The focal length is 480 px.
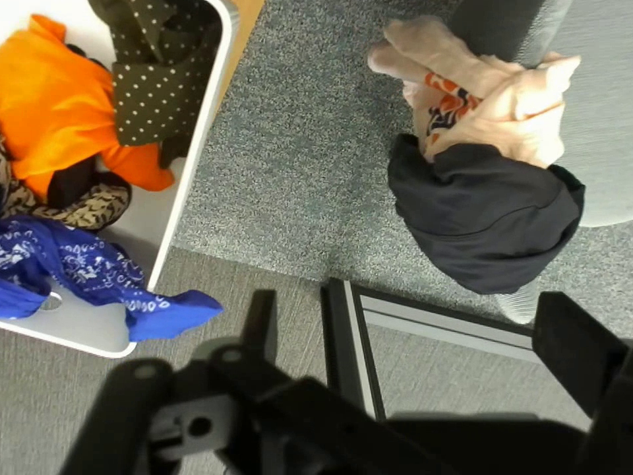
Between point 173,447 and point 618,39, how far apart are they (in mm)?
849

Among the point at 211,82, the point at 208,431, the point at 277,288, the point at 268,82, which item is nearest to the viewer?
the point at 208,431

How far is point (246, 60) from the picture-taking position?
1.181 metres

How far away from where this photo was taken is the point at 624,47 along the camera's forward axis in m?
0.725

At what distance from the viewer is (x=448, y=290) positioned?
1508 millimetres

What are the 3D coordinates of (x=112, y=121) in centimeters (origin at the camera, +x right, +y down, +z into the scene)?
(-21.3, -12.2, 50.6)

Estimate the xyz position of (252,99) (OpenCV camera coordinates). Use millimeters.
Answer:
(-163, -348, 1224)

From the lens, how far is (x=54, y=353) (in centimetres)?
149.2

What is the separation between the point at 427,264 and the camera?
146.4 cm

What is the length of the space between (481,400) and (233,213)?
1069mm

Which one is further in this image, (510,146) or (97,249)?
(97,249)

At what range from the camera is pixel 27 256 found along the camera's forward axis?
52.2 cm

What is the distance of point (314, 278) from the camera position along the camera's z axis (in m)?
1.476

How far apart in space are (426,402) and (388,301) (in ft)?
1.462

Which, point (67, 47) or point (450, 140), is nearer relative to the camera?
point (450, 140)

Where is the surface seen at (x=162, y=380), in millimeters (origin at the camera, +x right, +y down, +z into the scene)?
(-33, 31, 103)

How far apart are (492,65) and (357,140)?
2.829 ft

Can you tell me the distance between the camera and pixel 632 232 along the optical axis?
142.7cm

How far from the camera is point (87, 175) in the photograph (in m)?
0.523

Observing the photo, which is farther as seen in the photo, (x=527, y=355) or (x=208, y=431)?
(x=527, y=355)

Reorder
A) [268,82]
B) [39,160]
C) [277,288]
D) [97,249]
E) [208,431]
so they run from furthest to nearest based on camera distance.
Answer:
1. [277,288]
2. [268,82]
3. [97,249]
4. [39,160]
5. [208,431]

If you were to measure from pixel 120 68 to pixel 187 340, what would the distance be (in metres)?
1.270

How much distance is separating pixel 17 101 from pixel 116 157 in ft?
0.343
